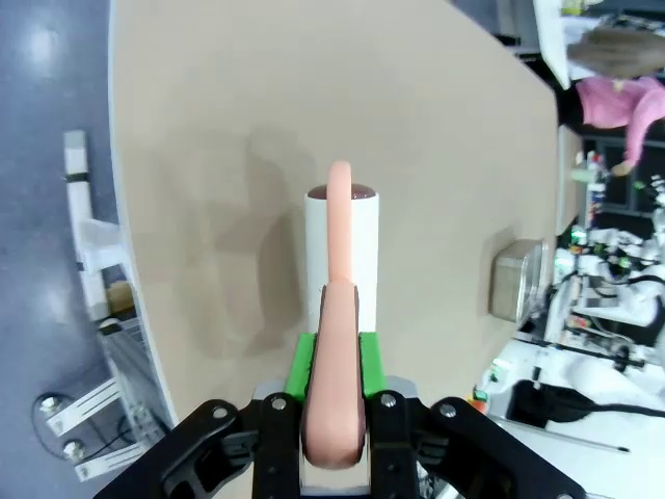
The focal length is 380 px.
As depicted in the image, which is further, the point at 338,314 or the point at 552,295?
the point at 552,295

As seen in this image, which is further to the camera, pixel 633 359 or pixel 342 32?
pixel 633 359

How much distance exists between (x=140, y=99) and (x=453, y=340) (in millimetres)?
471

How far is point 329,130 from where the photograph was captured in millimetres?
267

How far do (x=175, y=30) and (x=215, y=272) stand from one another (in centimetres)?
14.2

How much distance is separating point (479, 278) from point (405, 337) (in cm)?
20.8

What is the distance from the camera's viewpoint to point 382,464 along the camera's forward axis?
0.272ft

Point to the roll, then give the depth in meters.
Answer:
[341,244], 0.176 meters

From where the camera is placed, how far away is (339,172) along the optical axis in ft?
0.573

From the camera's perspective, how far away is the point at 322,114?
259mm

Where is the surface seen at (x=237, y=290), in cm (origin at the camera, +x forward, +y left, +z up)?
(22.9, 5.9, -2.2)

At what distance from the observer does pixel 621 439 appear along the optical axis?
2158 millimetres

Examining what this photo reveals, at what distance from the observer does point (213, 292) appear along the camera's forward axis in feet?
0.711

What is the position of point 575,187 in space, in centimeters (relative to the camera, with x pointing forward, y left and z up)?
(212.1, -161.4, 44.9)

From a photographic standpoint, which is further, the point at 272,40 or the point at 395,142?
the point at 395,142

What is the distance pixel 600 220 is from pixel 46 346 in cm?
493.0

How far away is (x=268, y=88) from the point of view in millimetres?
222

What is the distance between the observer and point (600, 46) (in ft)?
4.266
